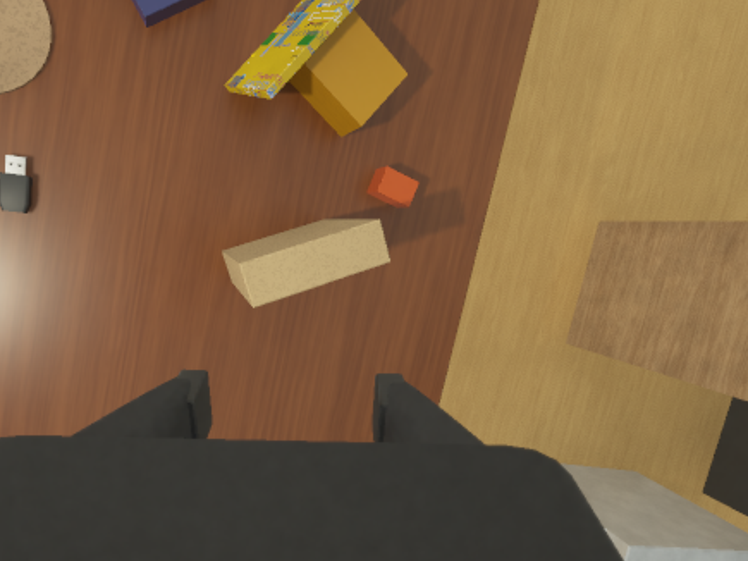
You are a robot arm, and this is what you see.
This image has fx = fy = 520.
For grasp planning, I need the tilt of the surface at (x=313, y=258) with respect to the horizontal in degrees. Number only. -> 0
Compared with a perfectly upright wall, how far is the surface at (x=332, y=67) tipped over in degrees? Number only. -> 90
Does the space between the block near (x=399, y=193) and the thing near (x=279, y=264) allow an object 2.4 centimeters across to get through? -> Yes.
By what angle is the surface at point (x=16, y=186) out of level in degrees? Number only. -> 1
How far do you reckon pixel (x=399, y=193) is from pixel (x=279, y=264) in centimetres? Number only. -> 16.0
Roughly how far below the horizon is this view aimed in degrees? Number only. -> 68
